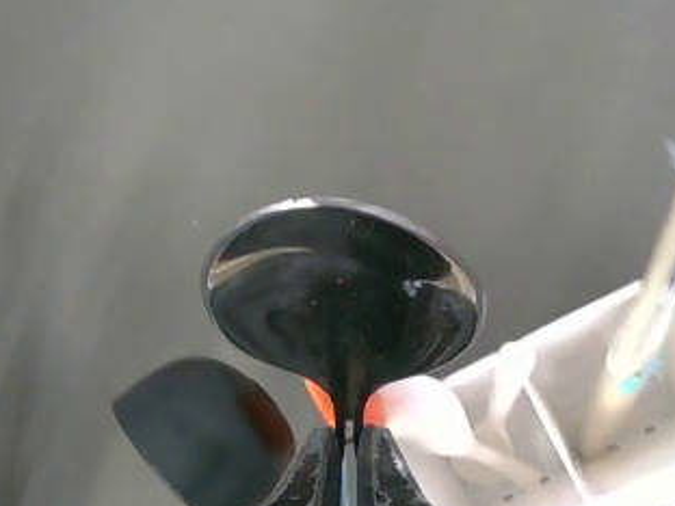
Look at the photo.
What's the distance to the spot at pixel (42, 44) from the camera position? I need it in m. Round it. approximately 0.42 m
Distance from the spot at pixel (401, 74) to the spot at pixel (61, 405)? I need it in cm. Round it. approximately 21 cm
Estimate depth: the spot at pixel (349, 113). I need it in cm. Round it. approximately 38 cm
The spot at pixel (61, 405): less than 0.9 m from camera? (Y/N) Y
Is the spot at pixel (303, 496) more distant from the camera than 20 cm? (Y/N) N
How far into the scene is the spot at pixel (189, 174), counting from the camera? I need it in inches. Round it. approximately 15 in
